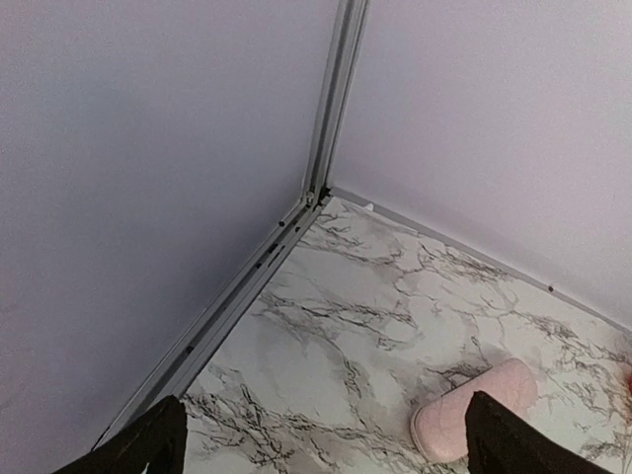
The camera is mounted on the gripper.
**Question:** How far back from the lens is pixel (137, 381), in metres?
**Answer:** About 0.284m.

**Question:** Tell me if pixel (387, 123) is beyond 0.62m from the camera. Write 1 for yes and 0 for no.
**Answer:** 0

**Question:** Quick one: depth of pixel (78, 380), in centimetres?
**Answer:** About 19.8cm.

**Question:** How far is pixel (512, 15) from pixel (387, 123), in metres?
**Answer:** About 0.233m.

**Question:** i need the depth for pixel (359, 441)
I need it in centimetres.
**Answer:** About 26.3cm.

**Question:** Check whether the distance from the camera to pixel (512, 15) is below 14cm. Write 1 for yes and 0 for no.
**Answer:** 0

